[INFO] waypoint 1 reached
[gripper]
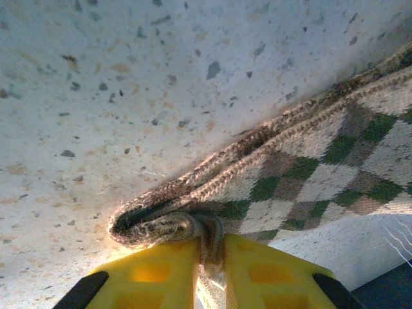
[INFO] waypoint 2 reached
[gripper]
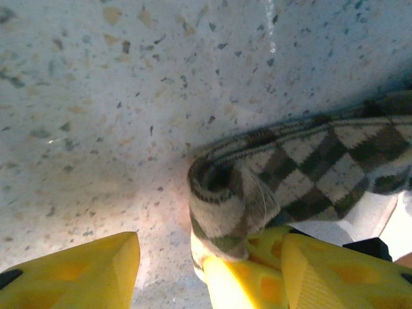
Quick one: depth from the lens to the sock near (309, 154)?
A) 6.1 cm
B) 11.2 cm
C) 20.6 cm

B

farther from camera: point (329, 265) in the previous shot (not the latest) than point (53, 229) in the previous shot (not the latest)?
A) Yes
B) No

A

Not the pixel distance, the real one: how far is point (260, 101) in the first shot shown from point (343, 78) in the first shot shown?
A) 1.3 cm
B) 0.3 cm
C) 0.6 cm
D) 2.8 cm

D

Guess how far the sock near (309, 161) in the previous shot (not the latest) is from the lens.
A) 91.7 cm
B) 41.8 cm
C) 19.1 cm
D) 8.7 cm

D

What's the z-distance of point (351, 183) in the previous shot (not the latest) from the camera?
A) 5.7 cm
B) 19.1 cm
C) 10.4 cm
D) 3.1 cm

C

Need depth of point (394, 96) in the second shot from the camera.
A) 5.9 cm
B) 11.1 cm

B

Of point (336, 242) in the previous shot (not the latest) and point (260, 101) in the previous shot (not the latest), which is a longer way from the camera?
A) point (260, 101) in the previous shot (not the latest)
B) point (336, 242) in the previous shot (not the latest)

B

